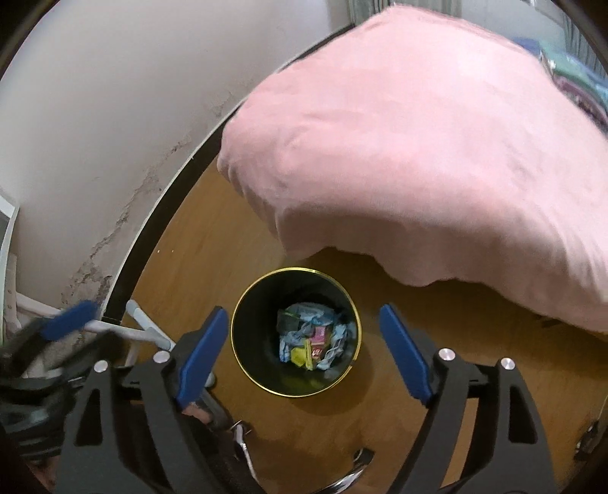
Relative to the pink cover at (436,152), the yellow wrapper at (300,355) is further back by 260 mm.
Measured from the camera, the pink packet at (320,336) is 543 mm away.
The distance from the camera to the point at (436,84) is 370 mm.
